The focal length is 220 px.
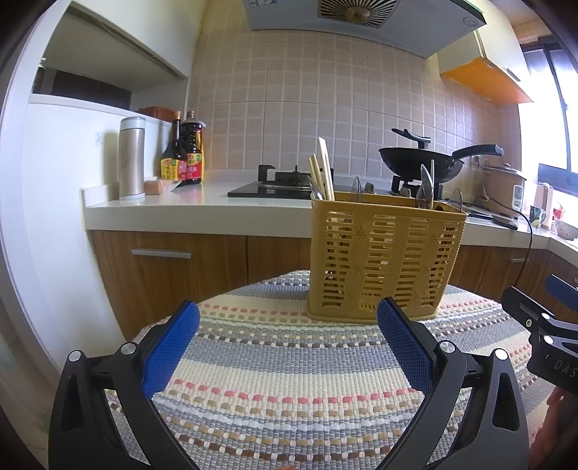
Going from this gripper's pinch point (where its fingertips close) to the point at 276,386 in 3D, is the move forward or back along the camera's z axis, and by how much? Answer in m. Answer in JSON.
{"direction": "forward", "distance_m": 0.037}

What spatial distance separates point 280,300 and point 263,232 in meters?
0.118

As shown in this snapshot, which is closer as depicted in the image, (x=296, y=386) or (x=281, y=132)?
(x=296, y=386)

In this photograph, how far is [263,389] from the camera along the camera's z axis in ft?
0.536

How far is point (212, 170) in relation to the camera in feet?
2.926

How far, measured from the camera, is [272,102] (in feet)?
2.648

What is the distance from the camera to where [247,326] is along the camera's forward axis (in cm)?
24.4

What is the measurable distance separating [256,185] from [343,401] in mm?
576

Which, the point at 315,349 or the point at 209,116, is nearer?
the point at 315,349

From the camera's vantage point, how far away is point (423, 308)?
0.782ft

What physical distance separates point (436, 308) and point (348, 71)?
0.988m

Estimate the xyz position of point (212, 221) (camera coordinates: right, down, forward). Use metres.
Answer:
(-0.127, -0.031, 0.352)

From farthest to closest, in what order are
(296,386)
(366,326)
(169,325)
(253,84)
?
(253,84)
(366,326)
(296,386)
(169,325)

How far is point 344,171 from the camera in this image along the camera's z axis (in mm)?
904

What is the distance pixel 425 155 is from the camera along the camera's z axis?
515mm

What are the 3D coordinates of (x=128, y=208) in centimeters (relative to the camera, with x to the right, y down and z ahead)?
(-31.1, -6.0, 34.3)

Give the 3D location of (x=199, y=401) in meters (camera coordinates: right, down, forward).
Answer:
(-0.077, 0.140, 0.143)

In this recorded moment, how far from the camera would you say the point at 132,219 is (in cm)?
35.0

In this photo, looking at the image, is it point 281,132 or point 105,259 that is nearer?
point 105,259

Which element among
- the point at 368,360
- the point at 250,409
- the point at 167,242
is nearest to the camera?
the point at 250,409

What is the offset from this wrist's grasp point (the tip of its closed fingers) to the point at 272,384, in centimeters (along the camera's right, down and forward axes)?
(-1.4, 9.7, 3.9)

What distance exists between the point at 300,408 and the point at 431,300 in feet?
0.670

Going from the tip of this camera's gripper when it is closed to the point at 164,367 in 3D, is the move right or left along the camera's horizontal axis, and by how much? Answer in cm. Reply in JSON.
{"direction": "left", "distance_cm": 5.0}

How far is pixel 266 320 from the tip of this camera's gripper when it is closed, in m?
0.143

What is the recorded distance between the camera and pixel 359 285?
235mm

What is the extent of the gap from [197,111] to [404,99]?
952 millimetres

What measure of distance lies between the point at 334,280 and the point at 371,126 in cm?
86.6
